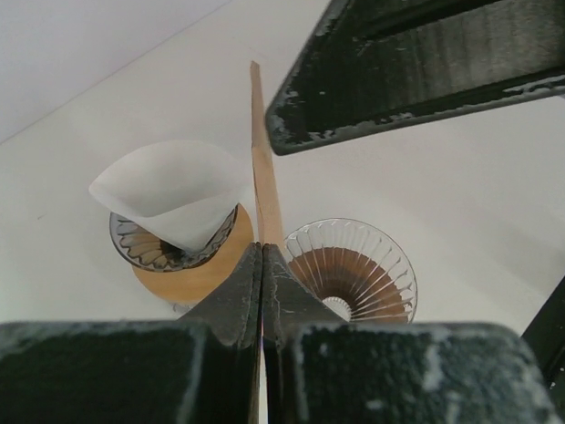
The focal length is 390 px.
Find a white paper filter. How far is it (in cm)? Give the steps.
Pixel: (172, 186)
Endpoints: (124, 156), (228, 214)
Span in pixels = sqrt((228 - 124)^2 + (214 - 156)^2) = 119 px
Real span ≈ 10.2 cm
Depth = focal length * real span / span in pixels = 390 * 10.2 / 119 = 33.4 cm
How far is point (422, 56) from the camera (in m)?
0.092
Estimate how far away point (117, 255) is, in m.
0.496
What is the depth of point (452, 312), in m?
0.423
